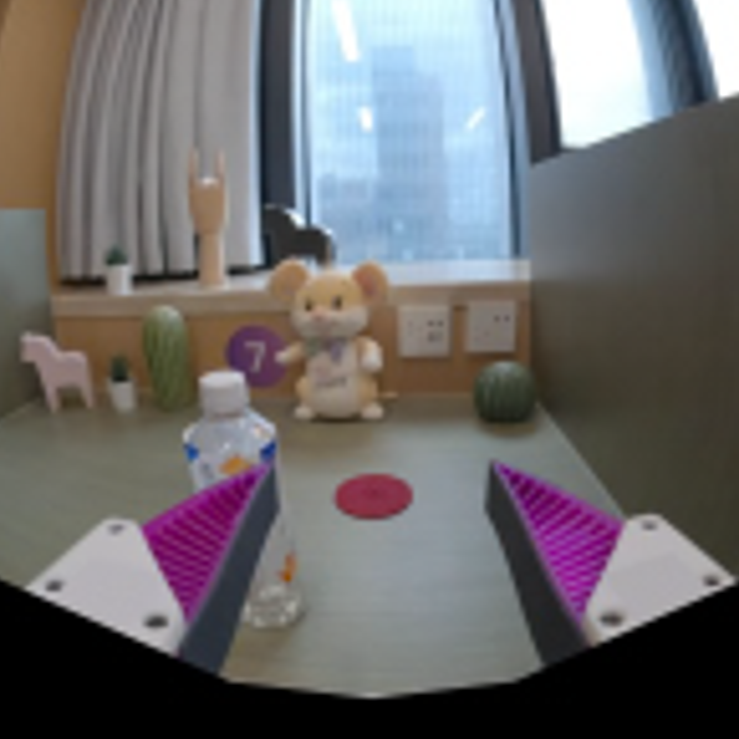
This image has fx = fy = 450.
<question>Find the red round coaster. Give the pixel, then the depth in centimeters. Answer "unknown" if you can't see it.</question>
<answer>[374, 496], 51.7 centimeters</answer>
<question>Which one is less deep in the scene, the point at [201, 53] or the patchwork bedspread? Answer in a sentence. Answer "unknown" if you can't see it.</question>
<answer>unknown</answer>
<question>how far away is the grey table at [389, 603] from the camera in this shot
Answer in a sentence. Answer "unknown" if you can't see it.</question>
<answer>It's roughly 35.0 centimeters from the lens.</answer>
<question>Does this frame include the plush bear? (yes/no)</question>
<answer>Yes</answer>
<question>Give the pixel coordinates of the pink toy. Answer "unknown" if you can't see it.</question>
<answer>[58, 374]</answer>
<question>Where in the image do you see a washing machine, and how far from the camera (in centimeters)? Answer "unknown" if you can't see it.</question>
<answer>unknown</answer>
